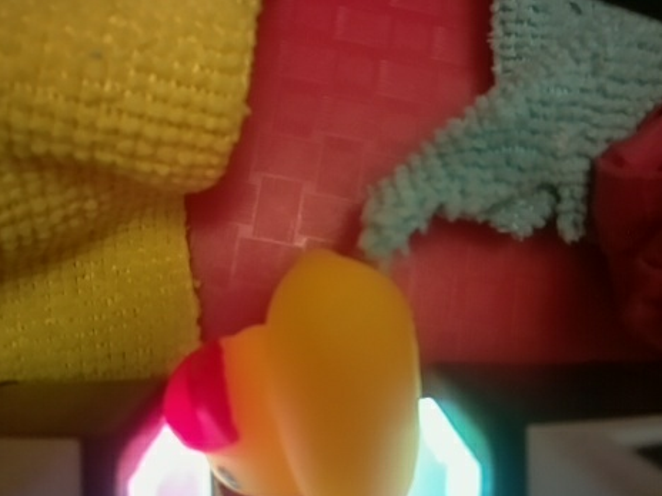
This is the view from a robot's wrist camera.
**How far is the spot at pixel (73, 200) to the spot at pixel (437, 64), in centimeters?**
6.0 cm

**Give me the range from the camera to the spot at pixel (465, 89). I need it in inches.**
3.1 in

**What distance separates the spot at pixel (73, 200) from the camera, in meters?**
0.052 m

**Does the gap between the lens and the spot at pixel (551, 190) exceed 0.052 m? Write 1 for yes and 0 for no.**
1

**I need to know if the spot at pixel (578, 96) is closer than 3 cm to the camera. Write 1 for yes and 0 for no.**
0

